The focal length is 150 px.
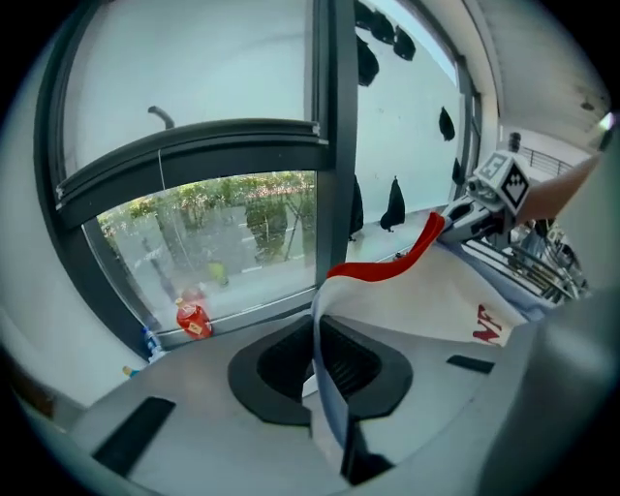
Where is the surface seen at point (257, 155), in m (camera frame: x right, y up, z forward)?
(-0.137, 0.221, 0.311)

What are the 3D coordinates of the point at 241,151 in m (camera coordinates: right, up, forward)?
(-0.169, 0.221, 0.288)

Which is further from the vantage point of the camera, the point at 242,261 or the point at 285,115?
the point at 242,261

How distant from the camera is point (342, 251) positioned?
0.553 meters

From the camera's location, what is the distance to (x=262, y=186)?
41.3 centimetres

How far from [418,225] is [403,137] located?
2.522ft

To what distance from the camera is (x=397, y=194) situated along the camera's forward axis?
26.95 inches

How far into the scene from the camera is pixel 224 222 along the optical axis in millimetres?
413

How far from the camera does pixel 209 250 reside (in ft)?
1.404

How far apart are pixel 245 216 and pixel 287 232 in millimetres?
158

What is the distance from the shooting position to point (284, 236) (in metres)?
0.535

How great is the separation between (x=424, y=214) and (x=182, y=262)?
1.585 m

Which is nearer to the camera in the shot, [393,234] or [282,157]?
[282,157]

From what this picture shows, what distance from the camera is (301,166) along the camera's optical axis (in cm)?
38.0

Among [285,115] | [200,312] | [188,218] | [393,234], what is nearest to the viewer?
[285,115]

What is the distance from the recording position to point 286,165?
360mm

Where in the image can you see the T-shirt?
(407,299)

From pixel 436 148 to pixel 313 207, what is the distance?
3.502 ft
